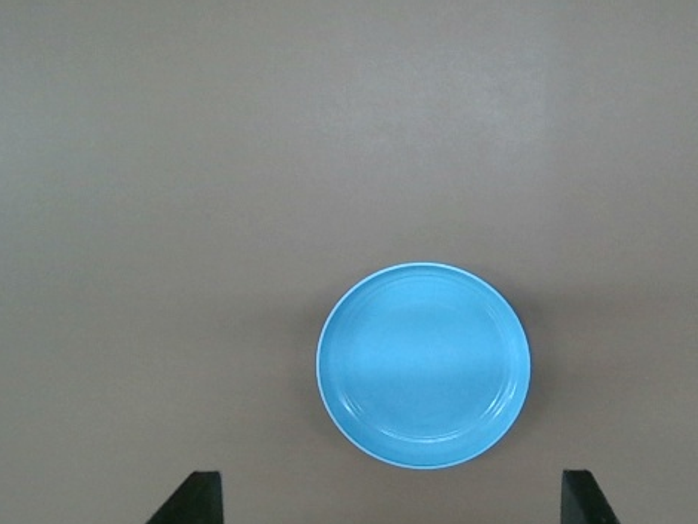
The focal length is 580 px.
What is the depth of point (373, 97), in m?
0.524
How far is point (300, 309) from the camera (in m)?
0.552
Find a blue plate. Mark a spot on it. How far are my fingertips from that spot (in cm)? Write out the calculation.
Where the fingertips would meet: pixel (393, 482), depth: about 16.4 cm
Blue plate: pixel (422, 358), depth: about 54.9 cm
Forward = object depth - fingertip depth = 54.9 - 16.4 = 38.5 cm
Right of the fingertips: about 0.4 cm
Down from the fingertips: about 2.7 cm
Distance = sqrt(forward^2 + right^2 + down^2) = sqrt(38.5^2 + 0.4^2 + 2.7^2) = 38.6 cm
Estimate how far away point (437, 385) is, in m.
0.552
